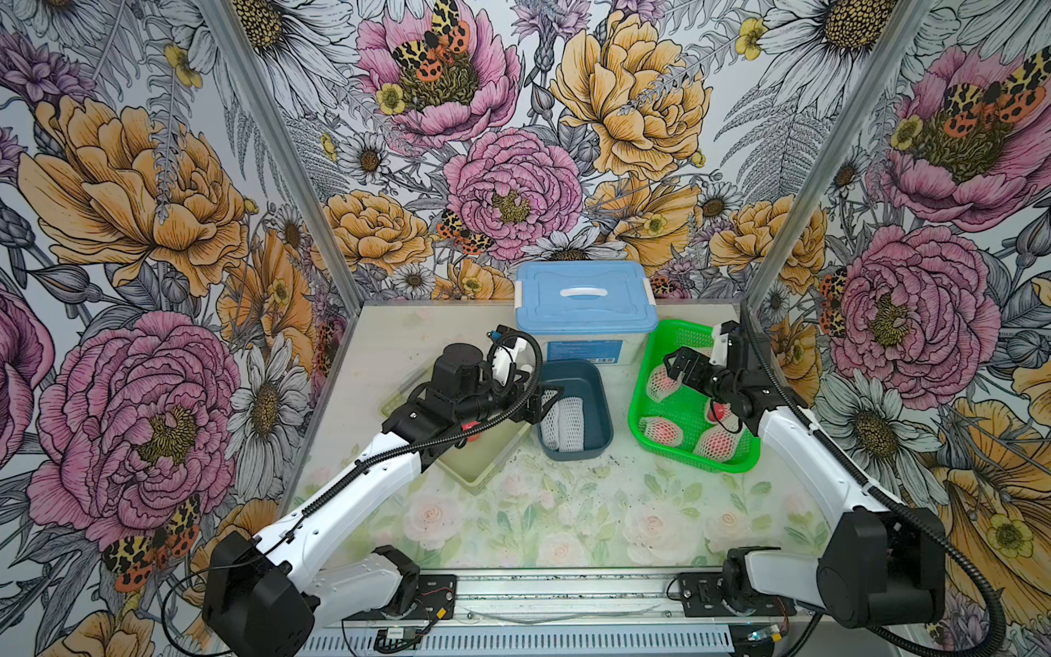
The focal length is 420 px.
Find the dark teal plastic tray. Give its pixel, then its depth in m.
(582, 380), 1.046 m
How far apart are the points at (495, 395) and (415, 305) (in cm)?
73.2
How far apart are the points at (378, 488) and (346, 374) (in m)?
0.672
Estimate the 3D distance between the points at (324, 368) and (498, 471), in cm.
56.4
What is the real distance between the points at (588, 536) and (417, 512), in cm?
35.0
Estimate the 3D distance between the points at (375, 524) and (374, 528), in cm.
0.7
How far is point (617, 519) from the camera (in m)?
0.847
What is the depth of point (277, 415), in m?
0.906
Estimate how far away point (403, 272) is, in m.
1.202
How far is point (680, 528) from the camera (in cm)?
83.4
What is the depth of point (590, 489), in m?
0.886
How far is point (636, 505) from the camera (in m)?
0.868
